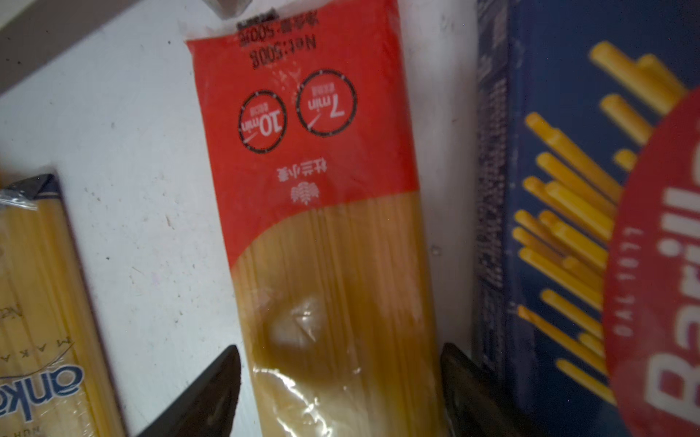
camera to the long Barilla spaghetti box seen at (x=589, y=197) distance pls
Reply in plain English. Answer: About 6.0 cm from the camera.
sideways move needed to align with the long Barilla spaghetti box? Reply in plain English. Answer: Estimate: 6.3 cm right.
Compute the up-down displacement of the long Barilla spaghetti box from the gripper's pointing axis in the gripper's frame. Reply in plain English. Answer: I'd say 6.5 cm up.
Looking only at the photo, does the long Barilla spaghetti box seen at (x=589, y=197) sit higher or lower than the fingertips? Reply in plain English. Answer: In the photo, the long Barilla spaghetti box seen at (x=589, y=197) appears higher than the fingertips.
